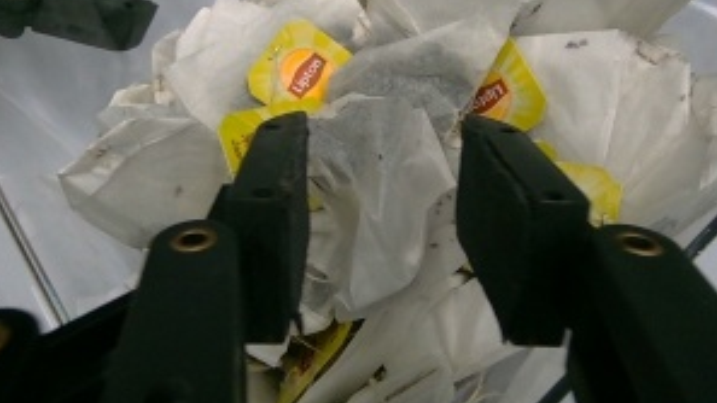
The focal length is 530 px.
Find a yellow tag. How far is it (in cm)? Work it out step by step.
Location: (302, 59)
Edges: (266, 48), (325, 90)
Size in pixels = sqrt((325 - 266)^2 + (90 - 48)^2) = 72 px
Actual size: about 2.0 cm
Distance from the camera = focal length * actual size / size in pixels = 530 * 2.0 / 72 = 14.7 cm
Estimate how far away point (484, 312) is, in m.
0.124
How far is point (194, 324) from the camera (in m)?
0.054
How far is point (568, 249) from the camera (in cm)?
7.2
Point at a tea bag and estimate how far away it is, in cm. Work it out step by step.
Location: (146, 179)
Edges: (80, 212), (217, 141)
Size in pixels = sqrt((217 - 80)^2 + (212 - 141)^2) = 154 px
Actual size: about 3.6 cm
Distance from the camera = focal length * actual size / size in pixels = 530 * 3.6 / 154 = 12.4 cm
